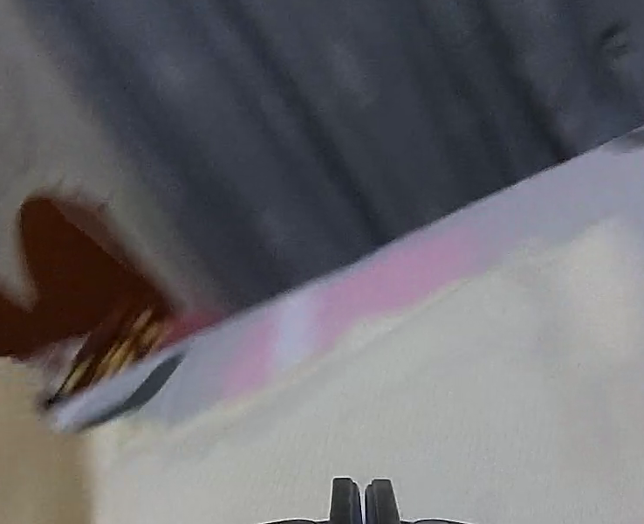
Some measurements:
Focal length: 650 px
From the lens, point [606, 93] is about 1.035 m away.
By my estimate, point [133, 158] is 1.287 m from the camera.
Measured point to point, point [606, 93] and point [180, 393] are 0.948 m apart.
In this image, the depth of point [603, 355] is roughly 0.208 m.
In this image, the depth of point [441, 397] is roughly 0.241 m.
In this image, the depth of point [363, 174] is roughly 1.224 m.
